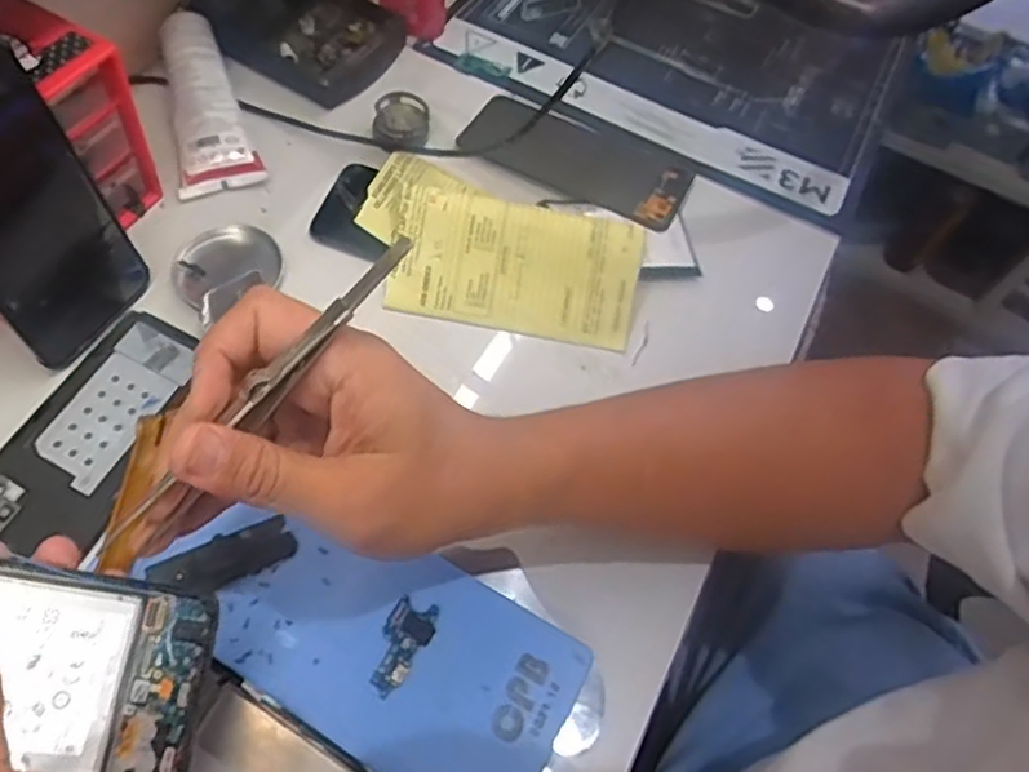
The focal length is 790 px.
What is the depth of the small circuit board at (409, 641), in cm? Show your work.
Edge pixels: (436, 604), (379, 696)
Actual size ~ 4.9 cm
Size in pixels = sqrt((436 - 379)**2 + (696 - 604)**2) = 108 px
Depth = focal length * actual size / size in pixels = 790 * 4.9 / 108 = 35.8 cm
